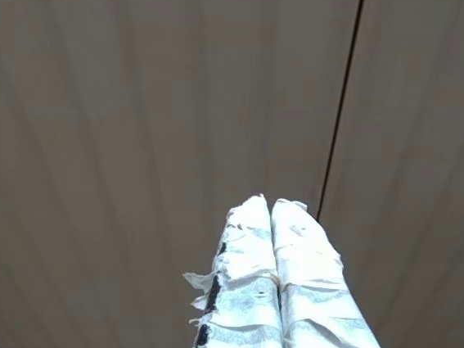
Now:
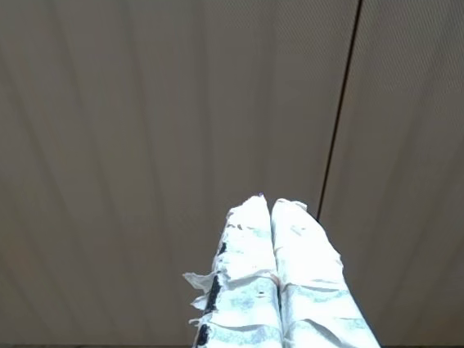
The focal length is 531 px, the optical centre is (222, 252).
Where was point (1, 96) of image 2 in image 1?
[49, 209]
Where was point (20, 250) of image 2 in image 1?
[53, 310]
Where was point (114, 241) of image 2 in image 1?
[133, 304]
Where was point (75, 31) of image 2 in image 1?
[112, 170]
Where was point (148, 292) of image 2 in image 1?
[160, 340]
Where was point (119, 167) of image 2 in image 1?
[141, 255]
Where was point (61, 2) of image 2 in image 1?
[102, 153]
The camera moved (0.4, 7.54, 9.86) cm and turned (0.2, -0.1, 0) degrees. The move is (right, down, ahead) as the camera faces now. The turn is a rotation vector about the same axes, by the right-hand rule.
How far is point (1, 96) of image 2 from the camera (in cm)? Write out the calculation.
In image 1: (49, 209)
Lens distortion: small
Corrected for the turn = (49, 209) rotated by (-0.2, 0.1, 0) degrees = (50, 211)
Parallax in y = 211 − 96 = 115 px
Pixels from centre = 211 − 252 = -41 px
Depth = (focal length × move down − pixels from centre × move ahead) ÷ parallax = (531 × 7.54 − (-41) × 9.86) ÷ 115 = (4003.74 − (-404.26)) ÷ 115 = 4408 ÷ 115 = 38.3 cm
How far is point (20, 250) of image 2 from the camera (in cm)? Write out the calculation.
In image 1: (53, 310)
Lens distortion: small
Corrected for the turn = (53, 310) rotated by (-0.2, 0.1, 0) degrees = (54, 312)
Parallax in y = 312 − 250 = 62 px
Pixels from centre = 312 − 252 = 60 px
Depth = (focal length × move down − pixels from centre × move ahead) ÷ parallax = (531 × 7.54 − 60 × 9.86) ÷ 62 = (4003.74 − 591.6) ÷ 62 = 3412.14 ÷ 62 = 55.0 cm
